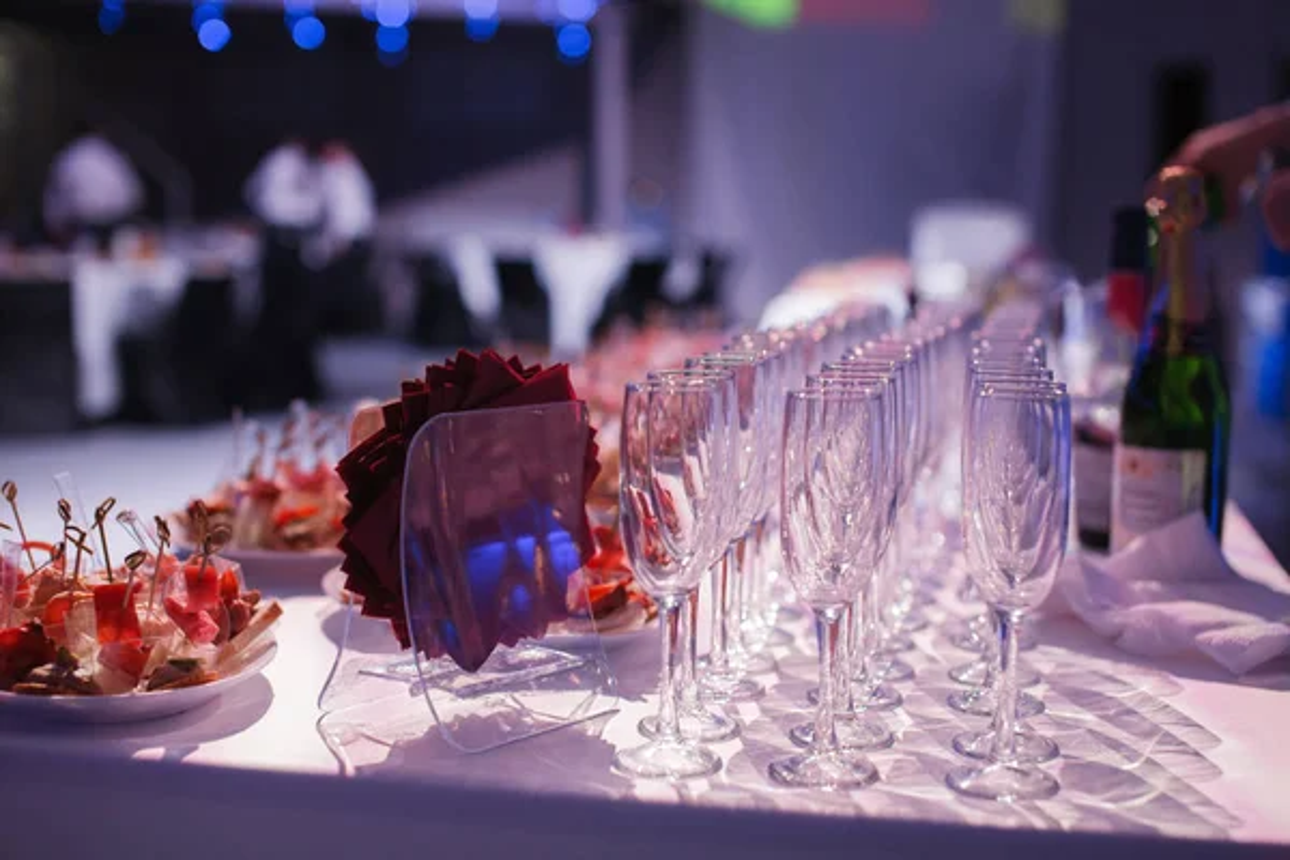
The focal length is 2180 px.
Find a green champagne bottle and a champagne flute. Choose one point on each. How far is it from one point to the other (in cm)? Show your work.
Green champagne bottle: at (1172, 383), depth ≈ 156.0 cm
Champagne flute: at (1015, 551), depth ≈ 108.3 cm
Gap across the image ≈ 21.5 cm
Depth gap = 156.0 - 108.3 = 47.7 cm
Straight-line distance = √(gap across the image² + depth gap²) = √(21.5² + 47.7²) = 52.3 cm
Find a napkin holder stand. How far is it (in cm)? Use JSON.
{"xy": [465, 570], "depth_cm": 115.8}
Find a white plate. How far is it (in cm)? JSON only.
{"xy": [560, 633], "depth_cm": 125.2}
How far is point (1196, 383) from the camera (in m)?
1.556
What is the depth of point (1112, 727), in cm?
119.0
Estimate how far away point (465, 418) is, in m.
1.155
